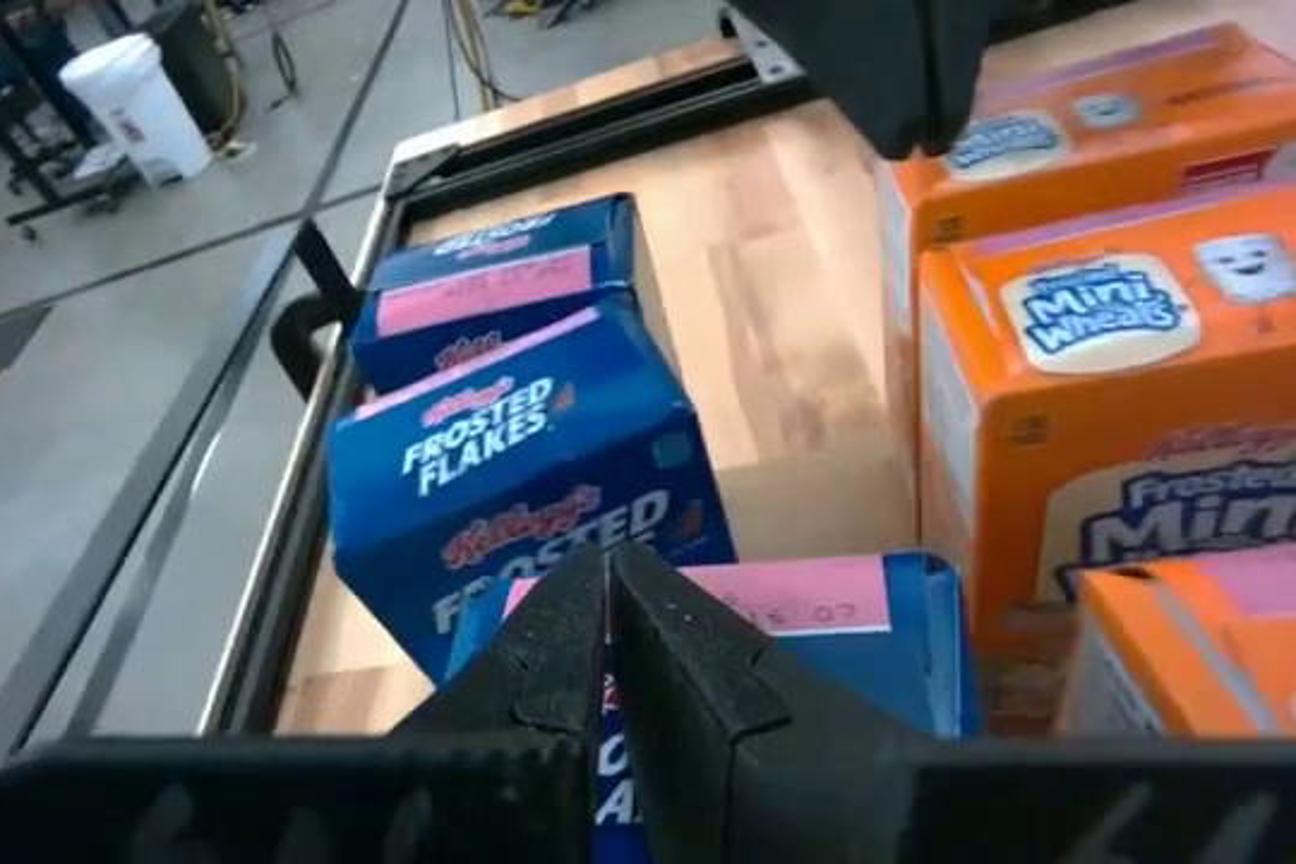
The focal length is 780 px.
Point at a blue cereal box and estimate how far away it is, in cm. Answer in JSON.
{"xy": [531, 454], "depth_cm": 14.0}
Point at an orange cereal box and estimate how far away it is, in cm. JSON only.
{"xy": [1155, 121], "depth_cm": 14.6}
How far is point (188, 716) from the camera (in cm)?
149.7
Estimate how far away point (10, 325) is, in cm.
315.5
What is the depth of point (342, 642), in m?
0.347
